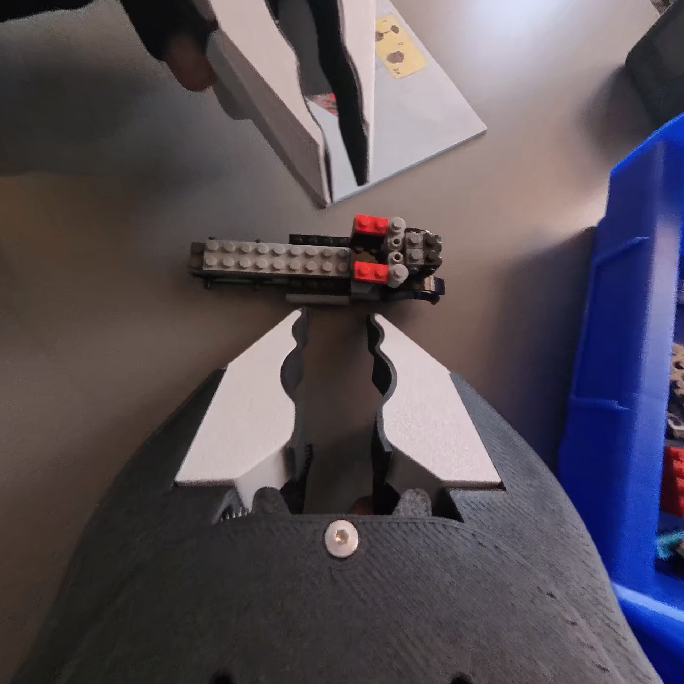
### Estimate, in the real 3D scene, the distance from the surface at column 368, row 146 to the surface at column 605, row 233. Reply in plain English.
About 12.9 centimeters.

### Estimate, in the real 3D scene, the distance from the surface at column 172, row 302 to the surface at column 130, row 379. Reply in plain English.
Estimated: 4.3 centimeters.

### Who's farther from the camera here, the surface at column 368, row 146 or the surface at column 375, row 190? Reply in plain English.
The surface at column 375, row 190 is more distant.

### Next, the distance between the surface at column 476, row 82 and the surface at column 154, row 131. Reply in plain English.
Just about 21.5 centimeters.

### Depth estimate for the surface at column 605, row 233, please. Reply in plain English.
Around 14.8 centimeters.

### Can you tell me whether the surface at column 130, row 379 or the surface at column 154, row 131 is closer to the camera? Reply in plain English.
the surface at column 130, row 379

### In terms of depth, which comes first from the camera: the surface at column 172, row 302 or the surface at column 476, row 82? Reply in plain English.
The closer one is the surface at column 172, row 302.

